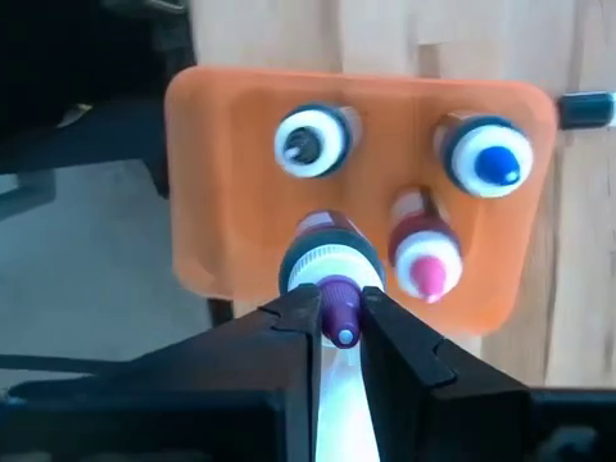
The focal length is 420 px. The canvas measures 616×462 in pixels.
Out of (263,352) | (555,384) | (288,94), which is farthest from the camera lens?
(555,384)

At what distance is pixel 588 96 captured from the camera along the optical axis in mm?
223

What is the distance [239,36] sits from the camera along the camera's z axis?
259mm

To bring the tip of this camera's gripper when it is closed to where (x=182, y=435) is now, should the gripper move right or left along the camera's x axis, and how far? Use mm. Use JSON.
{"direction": "left", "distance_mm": 20}

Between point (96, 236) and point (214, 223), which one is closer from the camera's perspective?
point (214, 223)

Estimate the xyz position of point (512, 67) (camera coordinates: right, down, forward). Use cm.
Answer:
(11.5, -9.2, 23.4)

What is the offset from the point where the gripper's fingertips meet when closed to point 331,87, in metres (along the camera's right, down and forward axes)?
(0.003, -0.093, 0.109)

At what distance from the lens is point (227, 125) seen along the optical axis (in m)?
0.240

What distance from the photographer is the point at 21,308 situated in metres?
1.223

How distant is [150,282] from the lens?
3.617 ft

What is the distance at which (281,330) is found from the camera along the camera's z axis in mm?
78

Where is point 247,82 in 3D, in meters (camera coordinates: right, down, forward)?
(-0.033, -0.080, 0.225)

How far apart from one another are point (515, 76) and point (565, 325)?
162 millimetres

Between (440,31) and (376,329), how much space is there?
0.697 feet

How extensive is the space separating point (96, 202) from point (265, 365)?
1.120 metres

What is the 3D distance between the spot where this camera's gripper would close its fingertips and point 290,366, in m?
0.046

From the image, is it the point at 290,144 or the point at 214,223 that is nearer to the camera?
the point at 290,144

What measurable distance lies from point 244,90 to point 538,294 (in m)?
0.223

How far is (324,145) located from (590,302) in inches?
8.25

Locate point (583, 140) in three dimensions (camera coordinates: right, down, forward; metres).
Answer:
(0.157, -0.052, 0.237)

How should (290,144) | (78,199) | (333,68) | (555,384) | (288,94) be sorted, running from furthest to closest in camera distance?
(78,199) > (555,384) > (333,68) > (288,94) > (290,144)

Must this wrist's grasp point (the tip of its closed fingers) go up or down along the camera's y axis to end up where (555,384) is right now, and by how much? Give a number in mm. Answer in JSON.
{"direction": "down", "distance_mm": 87}

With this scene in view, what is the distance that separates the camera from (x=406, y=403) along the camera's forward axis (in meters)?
0.066

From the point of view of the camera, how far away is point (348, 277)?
0.362 feet

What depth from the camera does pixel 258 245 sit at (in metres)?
0.285

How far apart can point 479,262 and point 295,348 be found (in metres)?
0.202

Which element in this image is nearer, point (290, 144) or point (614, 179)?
point (290, 144)
